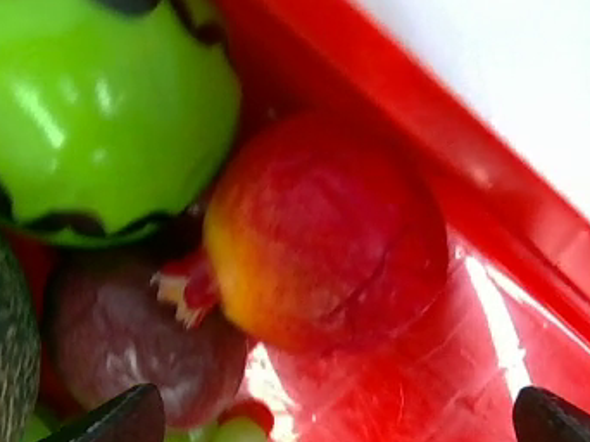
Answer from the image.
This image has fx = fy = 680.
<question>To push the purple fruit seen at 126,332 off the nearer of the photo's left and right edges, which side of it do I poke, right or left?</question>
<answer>right</answer>
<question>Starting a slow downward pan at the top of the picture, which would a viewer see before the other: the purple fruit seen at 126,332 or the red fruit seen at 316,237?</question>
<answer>the red fruit</answer>
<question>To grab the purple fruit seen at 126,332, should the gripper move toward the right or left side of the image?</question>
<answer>left</answer>
